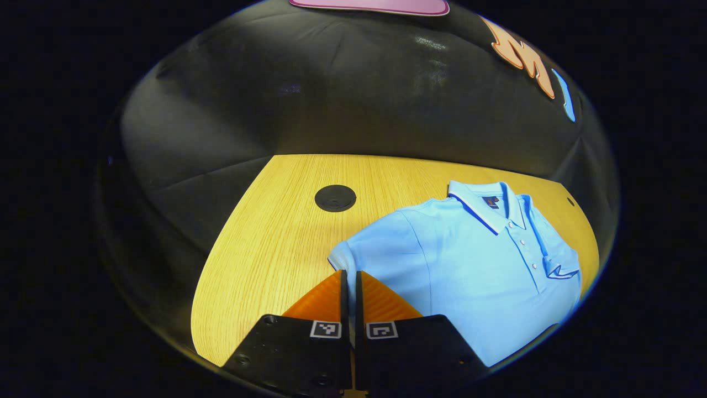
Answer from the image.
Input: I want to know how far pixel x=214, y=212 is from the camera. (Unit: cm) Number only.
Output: 30.0
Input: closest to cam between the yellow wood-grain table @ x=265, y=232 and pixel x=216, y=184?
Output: yellow wood-grain table @ x=265, y=232
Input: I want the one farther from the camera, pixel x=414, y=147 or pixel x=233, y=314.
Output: pixel x=414, y=147
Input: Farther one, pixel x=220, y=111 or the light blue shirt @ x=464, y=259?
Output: pixel x=220, y=111
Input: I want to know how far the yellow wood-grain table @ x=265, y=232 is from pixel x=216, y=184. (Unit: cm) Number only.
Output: 19.6
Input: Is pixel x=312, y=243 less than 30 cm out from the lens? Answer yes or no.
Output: yes
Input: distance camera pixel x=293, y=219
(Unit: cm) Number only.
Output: 21.1
